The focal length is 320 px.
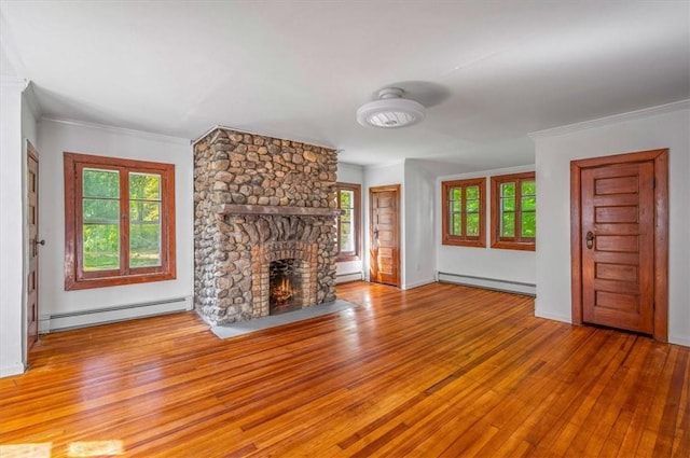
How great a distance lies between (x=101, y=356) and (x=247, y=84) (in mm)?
2892

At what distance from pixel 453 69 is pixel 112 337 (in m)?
4.33

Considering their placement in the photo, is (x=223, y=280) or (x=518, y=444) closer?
(x=518, y=444)

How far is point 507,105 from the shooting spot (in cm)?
323

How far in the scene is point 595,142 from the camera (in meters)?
3.83

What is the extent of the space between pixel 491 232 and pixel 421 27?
17.4 feet

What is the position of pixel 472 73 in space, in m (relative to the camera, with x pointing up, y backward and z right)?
(1.23, -2.56, 1.01)

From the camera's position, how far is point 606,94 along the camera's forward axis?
3.00m

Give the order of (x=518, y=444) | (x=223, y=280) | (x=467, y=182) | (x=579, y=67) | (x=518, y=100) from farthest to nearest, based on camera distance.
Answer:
(x=467, y=182), (x=223, y=280), (x=518, y=100), (x=579, y=67), (x=518, y=444)

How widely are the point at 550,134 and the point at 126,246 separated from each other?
18.5 feet

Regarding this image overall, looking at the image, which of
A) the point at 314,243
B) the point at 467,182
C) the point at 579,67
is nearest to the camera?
the point at 579,67

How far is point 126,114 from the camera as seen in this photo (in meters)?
3.53

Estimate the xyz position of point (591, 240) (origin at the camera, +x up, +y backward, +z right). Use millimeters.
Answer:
(-142, -3883, 2959)

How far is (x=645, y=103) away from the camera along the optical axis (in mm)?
3260

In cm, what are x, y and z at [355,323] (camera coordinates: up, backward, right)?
(-120, -407, 13)

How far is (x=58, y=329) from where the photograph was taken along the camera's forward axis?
3.74m

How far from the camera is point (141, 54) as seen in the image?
2.28 metres

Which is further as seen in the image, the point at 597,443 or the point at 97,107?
the point at 97,107

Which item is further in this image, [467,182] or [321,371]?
[467,182]

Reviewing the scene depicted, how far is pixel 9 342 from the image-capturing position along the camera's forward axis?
2715mm

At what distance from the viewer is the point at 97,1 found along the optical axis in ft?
5.68

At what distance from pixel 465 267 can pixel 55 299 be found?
662 centimetres

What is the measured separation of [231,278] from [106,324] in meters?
1.65
